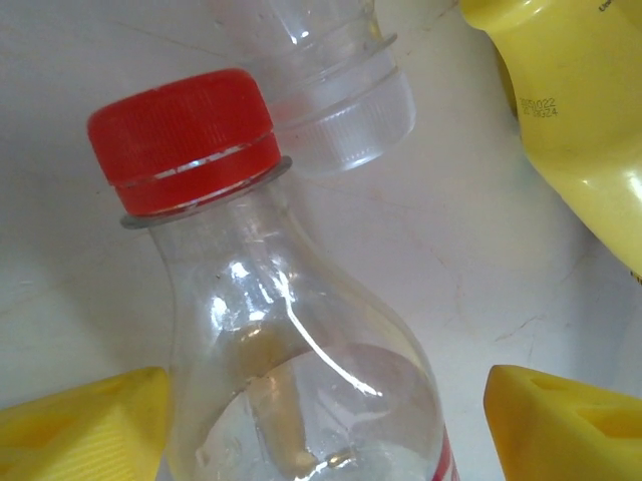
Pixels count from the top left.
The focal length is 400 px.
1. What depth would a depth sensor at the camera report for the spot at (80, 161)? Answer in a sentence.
The spot at (80, 161) sits about 8.9 cm away.
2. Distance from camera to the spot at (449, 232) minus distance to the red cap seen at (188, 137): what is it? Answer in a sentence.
The gap is 10.2 cm.
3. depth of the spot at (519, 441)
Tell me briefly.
7.9 cm from the camera.
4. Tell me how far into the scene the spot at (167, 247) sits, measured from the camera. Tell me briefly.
9.5 cm or so.
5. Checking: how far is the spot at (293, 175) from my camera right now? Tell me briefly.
Roughly 11.8 cm from the viewpoint.
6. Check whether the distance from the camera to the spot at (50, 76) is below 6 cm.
no
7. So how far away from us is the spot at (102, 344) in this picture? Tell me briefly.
Close to 9.7 cm.
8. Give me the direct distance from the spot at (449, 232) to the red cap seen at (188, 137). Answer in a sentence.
It comes to 12.6 cm.
